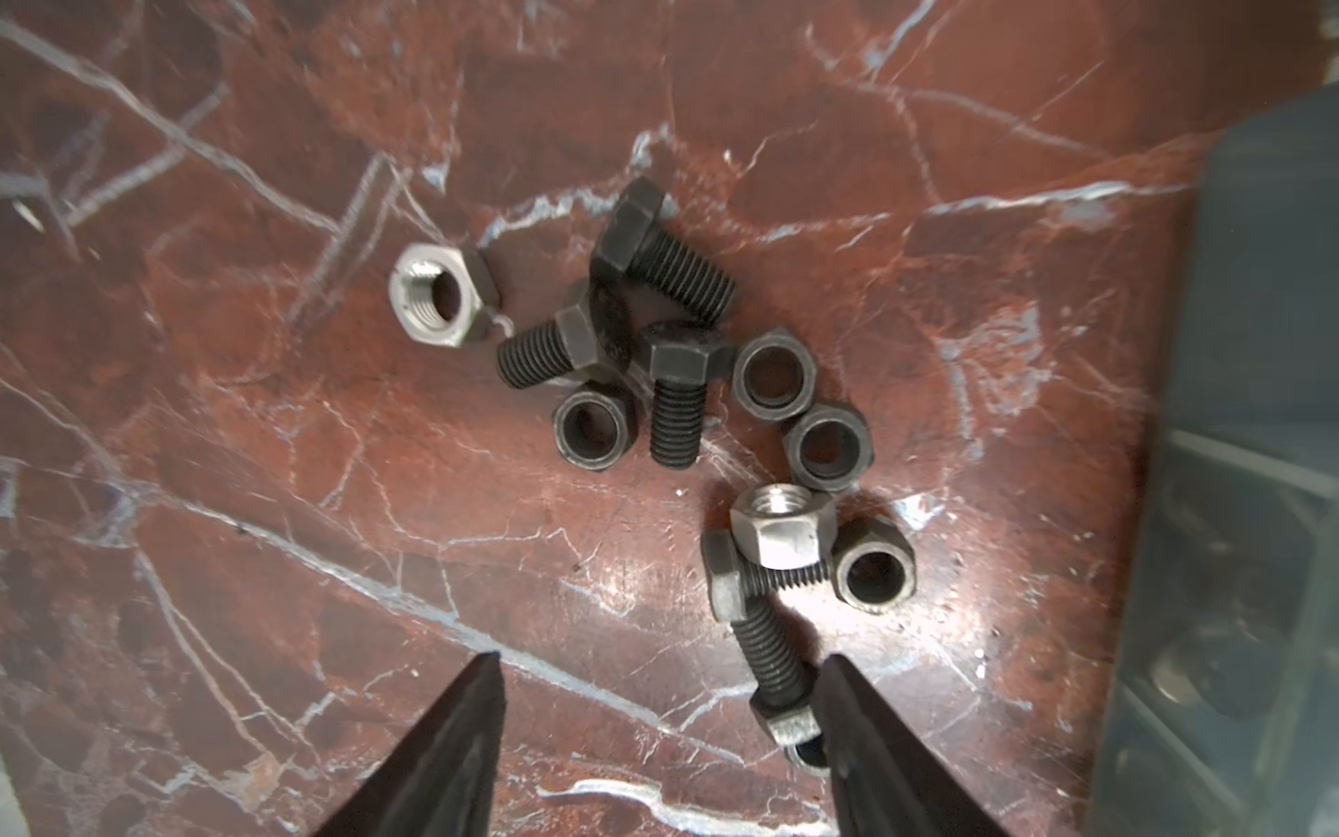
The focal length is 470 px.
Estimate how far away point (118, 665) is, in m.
0.188
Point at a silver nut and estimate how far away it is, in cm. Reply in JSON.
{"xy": [872, 553], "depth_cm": 13.5}
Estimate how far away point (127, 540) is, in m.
0.172
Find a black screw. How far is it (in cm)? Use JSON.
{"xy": [639, 251], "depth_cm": 10.8}
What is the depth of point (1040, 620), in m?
0.133
